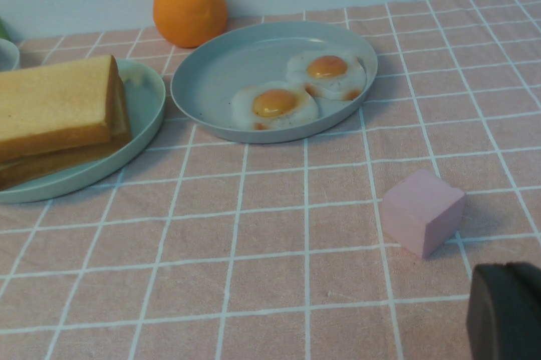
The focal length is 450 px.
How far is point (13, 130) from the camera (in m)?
0.332
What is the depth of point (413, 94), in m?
0.404
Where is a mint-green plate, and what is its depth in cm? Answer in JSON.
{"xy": [144, 85], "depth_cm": 43.8}
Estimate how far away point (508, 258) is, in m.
0.274
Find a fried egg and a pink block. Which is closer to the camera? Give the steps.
Fried egg: pixel (326, 70), depth ≈ 42.7 cm
Pink block: pixel (423, 204), depth ≈ 26.2 cm
Depths: 26.2 < 42.7
Closer: pink block
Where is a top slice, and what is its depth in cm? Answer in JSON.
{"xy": [50, 98], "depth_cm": 36.2}
